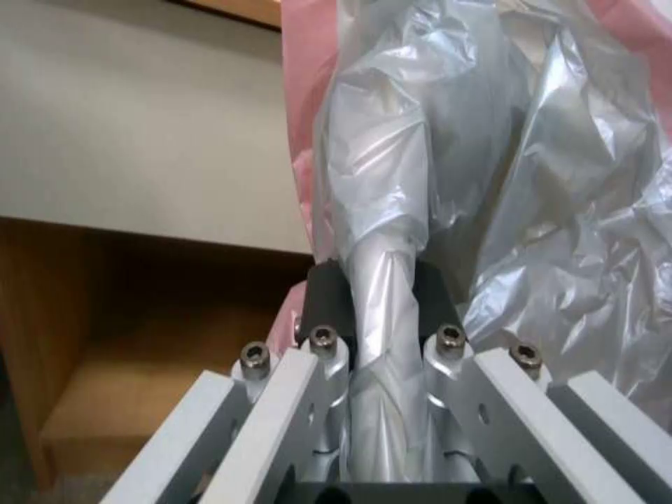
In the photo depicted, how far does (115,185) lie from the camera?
0.898 feet

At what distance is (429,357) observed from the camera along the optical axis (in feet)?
0.316

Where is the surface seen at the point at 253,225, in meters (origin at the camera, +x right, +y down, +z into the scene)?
(-0.075, -0.017, 0.310)

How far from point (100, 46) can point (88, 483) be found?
40.4 centimetres

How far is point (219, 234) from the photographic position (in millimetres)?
306

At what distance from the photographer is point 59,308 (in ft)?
1.305

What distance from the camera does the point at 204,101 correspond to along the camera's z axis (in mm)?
260

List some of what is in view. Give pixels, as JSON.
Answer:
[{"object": "bag", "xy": [448, 161]}]

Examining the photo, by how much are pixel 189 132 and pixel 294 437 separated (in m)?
0.242

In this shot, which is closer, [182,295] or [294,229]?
[294,229]

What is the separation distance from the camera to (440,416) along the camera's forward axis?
0.096 meters

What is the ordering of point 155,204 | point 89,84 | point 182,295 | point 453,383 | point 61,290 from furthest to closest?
point 182,295 > point 61,290 > point 155,204 > point 89,84 > point 453,383

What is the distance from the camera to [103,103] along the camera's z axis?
24.8cm

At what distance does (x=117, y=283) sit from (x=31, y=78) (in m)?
0.377

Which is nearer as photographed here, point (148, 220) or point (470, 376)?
point (470, 376)

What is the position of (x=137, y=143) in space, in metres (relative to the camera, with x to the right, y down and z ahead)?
(-0.155, -0.063, 0.263)

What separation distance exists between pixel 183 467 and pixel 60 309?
44.8 centimetres

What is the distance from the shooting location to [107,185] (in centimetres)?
27.2
